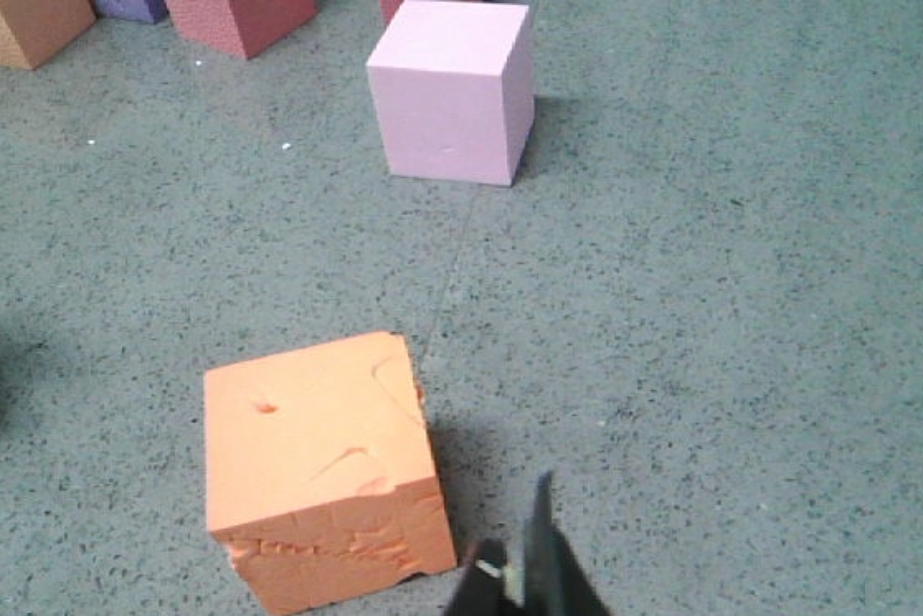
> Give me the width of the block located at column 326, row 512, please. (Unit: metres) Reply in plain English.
Approximately 0.062 metres.
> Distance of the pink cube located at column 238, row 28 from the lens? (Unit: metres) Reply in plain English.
0.474 metres from the camera.
